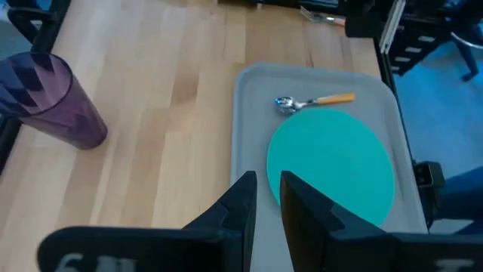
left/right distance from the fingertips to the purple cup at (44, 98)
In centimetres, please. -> 29.8 centimetres to the left, approximately.
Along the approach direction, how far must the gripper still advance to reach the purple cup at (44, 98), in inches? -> About 9.8 inches.
